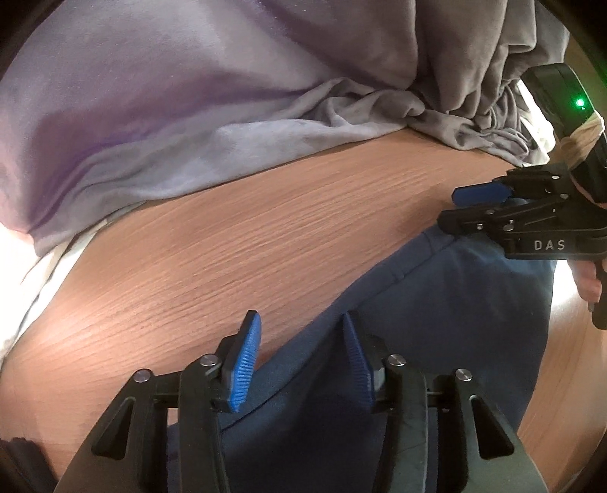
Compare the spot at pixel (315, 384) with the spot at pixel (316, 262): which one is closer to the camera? the spot at pixel (315, 384)
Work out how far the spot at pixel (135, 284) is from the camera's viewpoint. 14.4cm
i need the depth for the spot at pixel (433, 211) 17.8cm
